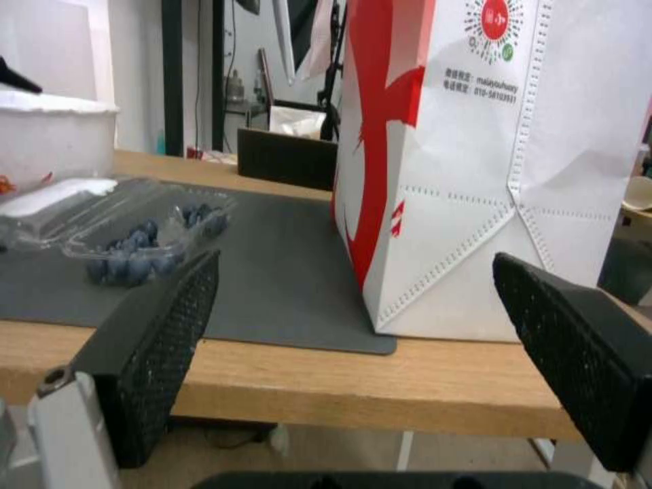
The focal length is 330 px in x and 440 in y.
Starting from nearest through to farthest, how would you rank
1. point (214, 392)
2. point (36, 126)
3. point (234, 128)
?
point (214, 392) → point (36, 126) → point (234, 128)

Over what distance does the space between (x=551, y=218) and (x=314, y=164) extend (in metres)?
0.494

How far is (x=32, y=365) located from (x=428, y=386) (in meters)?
0.244

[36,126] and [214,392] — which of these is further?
[36,126]

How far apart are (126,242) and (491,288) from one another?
0.316 meters

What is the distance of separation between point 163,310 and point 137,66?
96.4 cm

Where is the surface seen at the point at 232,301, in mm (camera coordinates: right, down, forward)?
(-79, 35, 283)

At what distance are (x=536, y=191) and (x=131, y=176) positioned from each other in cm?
62.2

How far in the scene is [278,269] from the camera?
345 millimetres

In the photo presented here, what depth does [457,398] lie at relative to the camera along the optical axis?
20.4 centimetres

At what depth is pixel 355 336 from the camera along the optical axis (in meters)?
0.251

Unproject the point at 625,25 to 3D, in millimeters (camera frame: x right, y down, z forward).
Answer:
(203, -112, 217)

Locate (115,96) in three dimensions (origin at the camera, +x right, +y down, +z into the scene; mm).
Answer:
(-496, -269, 775)

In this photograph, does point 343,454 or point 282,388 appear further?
point 343,454

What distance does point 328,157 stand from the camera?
2.215 ft

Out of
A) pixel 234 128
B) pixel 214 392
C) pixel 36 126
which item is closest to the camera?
pixel 214 392

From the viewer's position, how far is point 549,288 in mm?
92

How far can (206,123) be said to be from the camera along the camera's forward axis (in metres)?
1.302

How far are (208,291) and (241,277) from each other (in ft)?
0.712

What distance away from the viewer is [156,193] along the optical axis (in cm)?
51.9

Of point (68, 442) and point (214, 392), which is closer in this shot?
point (68, 442)

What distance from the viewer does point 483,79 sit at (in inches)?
8.50

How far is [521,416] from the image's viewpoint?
202 mm
